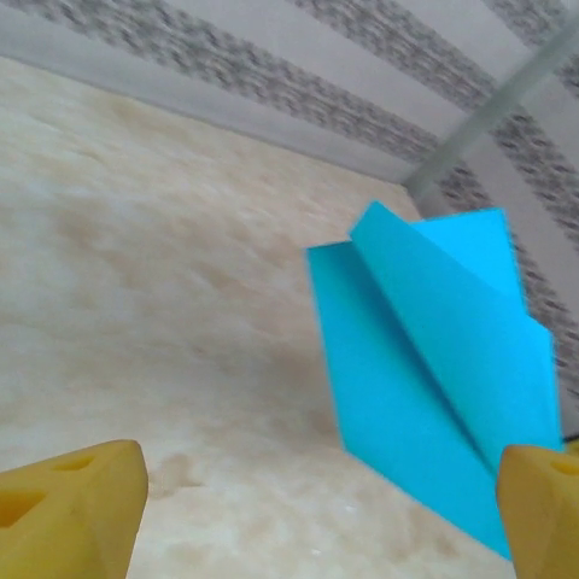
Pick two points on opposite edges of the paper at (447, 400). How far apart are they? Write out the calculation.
Real span ≈ 14.0 cm
Edges: (416, 224), (472, 534)
Apparent span = √((472 − 416)² + (534 − 224)²) = 315 px
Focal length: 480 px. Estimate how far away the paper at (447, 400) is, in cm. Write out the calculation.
Depth = focal length × real span ÷ apparent span = 480 × 14.0 ÷ 315 = 21.3 cm
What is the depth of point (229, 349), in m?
0.42
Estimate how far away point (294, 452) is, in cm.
40.4
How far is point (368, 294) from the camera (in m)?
0.22
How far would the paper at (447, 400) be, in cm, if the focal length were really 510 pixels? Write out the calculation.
Depth = focal length × real span ÷ apparent span = 510 × 14.0 ÷ 315 = 22.7 cm
